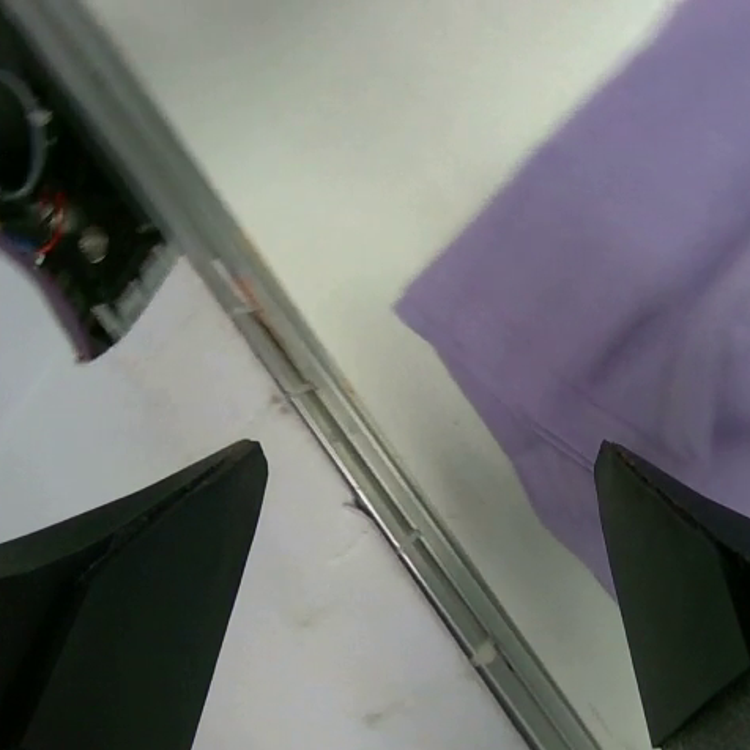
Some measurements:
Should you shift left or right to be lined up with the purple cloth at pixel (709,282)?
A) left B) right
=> B
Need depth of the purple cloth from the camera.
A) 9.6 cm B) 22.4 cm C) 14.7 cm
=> B
